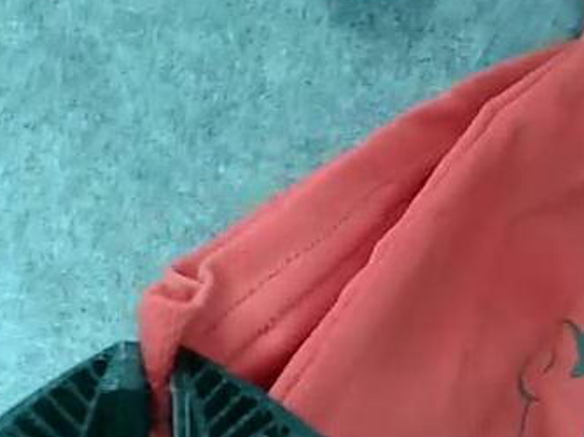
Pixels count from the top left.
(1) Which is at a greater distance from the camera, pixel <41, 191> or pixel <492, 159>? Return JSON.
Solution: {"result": "pixel <41, 191>"}
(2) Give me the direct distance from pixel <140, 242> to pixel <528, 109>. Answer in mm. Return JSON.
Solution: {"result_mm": 124}
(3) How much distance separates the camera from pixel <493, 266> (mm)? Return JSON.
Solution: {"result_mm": 216}
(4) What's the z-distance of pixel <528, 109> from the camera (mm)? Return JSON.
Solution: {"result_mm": 209}
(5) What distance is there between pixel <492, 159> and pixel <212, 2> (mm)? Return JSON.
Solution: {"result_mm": 99}
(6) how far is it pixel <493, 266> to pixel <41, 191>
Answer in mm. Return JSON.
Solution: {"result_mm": 144}
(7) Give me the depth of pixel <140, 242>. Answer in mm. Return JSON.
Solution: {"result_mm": 260}
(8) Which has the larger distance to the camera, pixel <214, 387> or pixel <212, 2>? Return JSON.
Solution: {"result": "pixel <212, 2>"}
